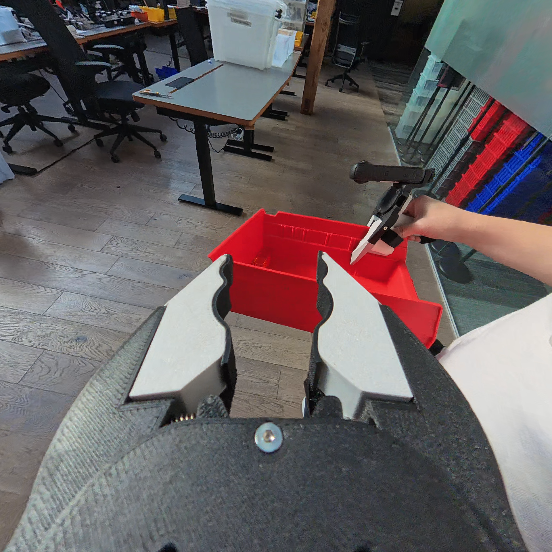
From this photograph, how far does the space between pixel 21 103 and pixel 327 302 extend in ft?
11.329

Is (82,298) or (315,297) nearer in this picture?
(315,297)

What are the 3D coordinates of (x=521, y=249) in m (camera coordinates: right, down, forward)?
(0.354, -0.037, 0.334)

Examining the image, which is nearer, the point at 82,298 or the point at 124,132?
the point at 82,298

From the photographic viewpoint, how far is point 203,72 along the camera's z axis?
1.806m

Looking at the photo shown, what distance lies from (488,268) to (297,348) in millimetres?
1776

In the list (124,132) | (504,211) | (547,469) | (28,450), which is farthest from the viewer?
(124,132)

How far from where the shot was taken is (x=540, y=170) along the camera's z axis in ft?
5.256

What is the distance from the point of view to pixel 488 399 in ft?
0.734

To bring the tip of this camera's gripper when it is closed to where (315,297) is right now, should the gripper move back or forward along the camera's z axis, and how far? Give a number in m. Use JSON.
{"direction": "forward", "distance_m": 0.142}

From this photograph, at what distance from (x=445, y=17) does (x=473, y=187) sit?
2.044 metres

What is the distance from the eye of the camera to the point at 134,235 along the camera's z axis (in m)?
1.707

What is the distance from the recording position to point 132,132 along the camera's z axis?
2.326m

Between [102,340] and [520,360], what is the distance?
5.104 feet

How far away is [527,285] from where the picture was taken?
5.963 feet

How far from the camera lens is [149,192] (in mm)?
2036

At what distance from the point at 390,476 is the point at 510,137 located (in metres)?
2.792

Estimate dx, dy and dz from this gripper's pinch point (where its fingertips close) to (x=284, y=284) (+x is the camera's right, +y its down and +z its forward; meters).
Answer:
(0.012, 0.025, 0.142)

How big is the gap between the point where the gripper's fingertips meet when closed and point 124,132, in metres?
2.982

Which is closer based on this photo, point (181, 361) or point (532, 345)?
point (181, 361)

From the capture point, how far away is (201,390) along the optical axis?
6.7 cm

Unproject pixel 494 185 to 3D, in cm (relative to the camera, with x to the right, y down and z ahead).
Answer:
(181.1, -75.6, 192.3)

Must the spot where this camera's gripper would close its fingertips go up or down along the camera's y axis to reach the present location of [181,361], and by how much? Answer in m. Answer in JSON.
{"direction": "down", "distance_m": 0.041}

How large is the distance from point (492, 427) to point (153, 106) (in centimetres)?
428.9

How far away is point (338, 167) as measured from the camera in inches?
105.51

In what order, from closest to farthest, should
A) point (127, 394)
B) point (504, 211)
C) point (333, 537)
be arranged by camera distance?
point (333, 537) → point (127, 394) → point (504, 211)

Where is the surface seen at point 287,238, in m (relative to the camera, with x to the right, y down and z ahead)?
(0.024, -0.077, 0.475)
